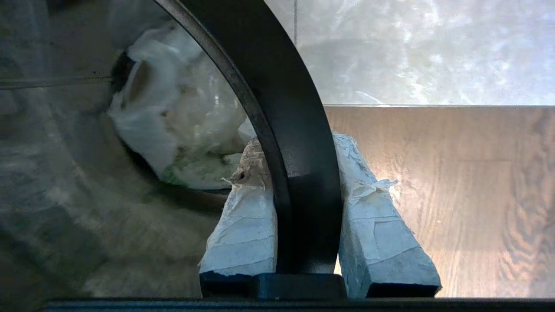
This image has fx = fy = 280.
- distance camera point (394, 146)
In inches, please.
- Close to 26.9 in.
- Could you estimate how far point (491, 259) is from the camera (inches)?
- I'd say 28.1 in.
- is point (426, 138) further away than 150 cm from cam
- no
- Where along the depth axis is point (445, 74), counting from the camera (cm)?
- It's about 65.3 cm away.
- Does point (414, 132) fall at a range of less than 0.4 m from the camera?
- no
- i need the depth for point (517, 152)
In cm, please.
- About 68.5 cm from the camera.
